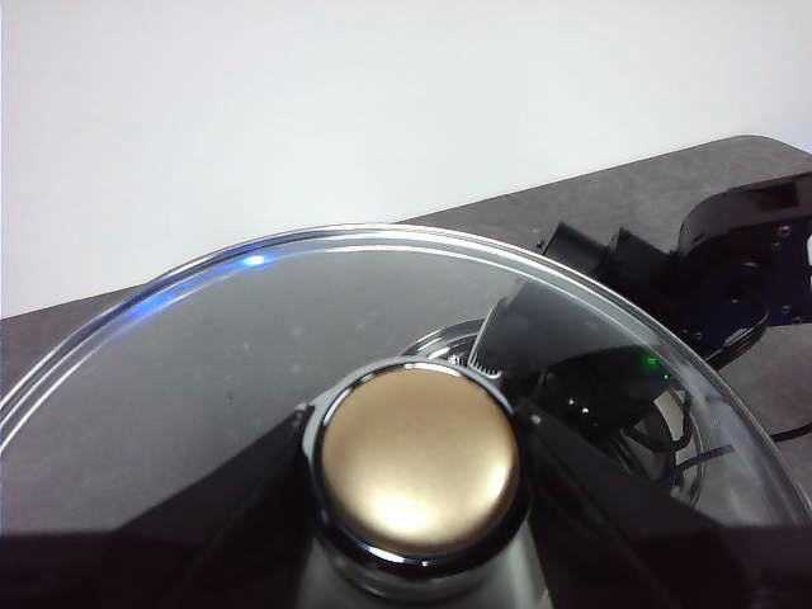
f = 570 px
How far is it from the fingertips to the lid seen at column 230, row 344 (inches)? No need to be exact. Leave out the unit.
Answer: 3
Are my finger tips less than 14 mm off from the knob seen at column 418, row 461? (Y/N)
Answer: N.
